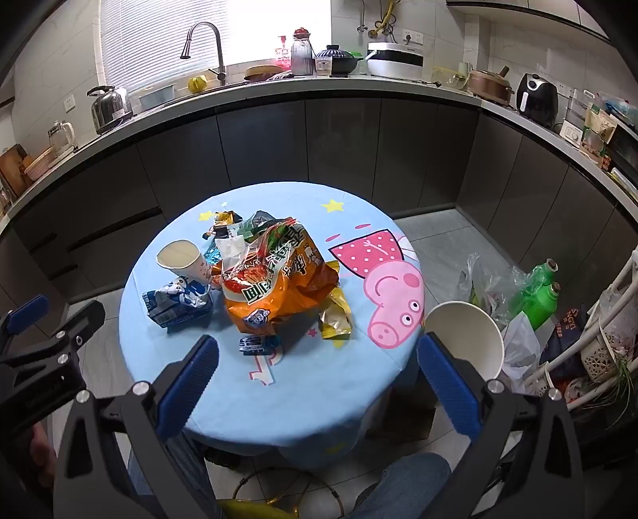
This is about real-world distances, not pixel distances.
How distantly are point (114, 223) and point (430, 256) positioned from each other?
159.4 cm

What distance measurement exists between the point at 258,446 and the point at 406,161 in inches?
50.48

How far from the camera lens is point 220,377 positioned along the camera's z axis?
0.903 ft

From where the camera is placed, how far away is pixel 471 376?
0.068 meters

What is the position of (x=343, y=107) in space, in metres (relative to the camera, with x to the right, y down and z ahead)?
(0.096, -0.643, 0.847)

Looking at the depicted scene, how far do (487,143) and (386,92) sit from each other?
0.707m

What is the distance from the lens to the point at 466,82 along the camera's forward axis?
3.758 ft

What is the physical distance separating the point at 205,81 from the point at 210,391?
54.17 inches

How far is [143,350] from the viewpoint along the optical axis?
0.957 ft

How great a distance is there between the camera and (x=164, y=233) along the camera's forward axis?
1.590 feet

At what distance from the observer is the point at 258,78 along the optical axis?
2.850ft

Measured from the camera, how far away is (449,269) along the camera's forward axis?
114.5 cm

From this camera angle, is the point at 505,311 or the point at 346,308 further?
the point at 505,311

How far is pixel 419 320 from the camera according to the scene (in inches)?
13.00

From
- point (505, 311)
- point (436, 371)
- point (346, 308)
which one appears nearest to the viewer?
point (436, 371)

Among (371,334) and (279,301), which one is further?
(371,334)

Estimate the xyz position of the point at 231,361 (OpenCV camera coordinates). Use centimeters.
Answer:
(-11.7, 12.6, 29.4)

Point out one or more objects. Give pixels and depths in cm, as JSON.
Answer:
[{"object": "white paper bowl", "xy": [467, 339], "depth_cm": 48.9}]
